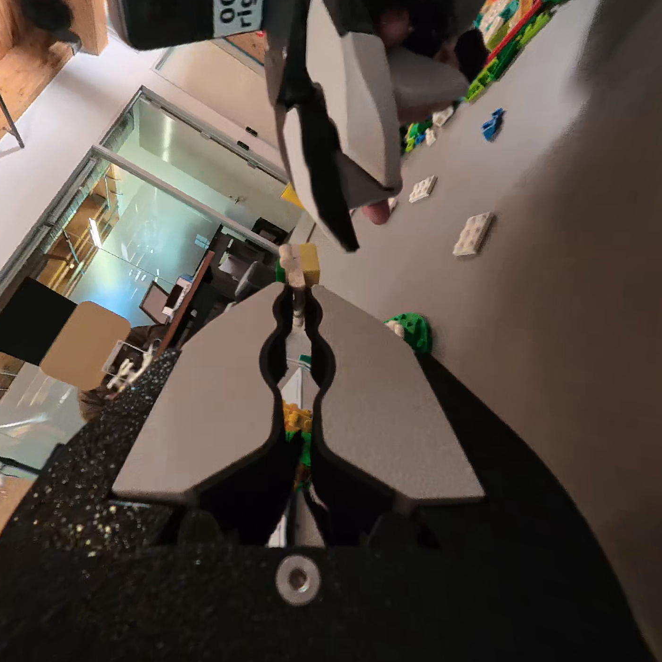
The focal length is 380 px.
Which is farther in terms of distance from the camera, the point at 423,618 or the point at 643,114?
the point at 643,114

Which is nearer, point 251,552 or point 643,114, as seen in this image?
point 251,552

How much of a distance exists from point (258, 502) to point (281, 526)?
187mm

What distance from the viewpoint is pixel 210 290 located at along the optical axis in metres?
1.809

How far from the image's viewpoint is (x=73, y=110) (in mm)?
3545

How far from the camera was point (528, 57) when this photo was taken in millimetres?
264

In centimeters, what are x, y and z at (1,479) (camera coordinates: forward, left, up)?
(40.0, 37.6, -16.9)

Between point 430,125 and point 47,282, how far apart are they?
434.5 centimetres

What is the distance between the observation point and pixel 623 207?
0.150m

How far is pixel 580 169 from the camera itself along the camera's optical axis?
0.580 feet

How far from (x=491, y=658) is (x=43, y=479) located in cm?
7.0

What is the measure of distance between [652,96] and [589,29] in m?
0.092

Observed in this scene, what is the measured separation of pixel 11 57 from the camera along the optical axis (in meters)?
3.249

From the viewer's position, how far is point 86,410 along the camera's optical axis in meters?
2.069

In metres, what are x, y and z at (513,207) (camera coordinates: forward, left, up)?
(0.205, -0.092, 0.064)

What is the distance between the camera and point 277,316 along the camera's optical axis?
0.108m

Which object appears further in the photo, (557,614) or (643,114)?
(643,114)

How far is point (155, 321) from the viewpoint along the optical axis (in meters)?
2.663

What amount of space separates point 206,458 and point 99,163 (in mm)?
4748

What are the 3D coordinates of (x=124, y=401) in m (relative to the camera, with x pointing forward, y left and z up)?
(0.077, 0.044, -0.015)

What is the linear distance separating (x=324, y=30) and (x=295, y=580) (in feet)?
0.588
